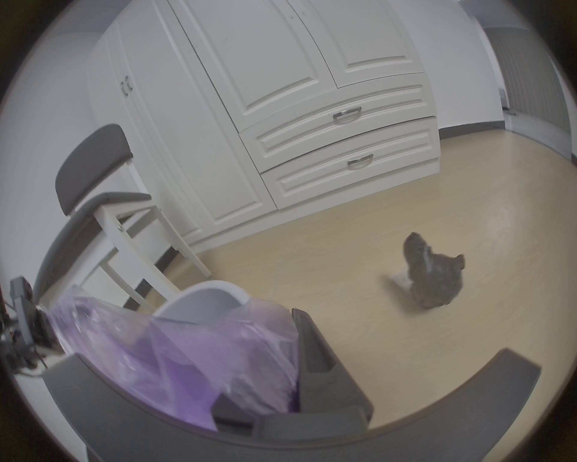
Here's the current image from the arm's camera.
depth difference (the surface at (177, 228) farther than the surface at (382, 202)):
0.27 m
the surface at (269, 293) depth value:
0.45 m
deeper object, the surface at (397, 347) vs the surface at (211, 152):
the surface at (211, 152)
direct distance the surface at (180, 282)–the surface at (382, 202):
1.06 m
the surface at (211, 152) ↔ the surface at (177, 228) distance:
0.54 m
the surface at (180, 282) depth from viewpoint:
0.72 m
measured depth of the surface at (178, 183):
0.66 m
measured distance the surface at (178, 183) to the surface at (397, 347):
0.98 m
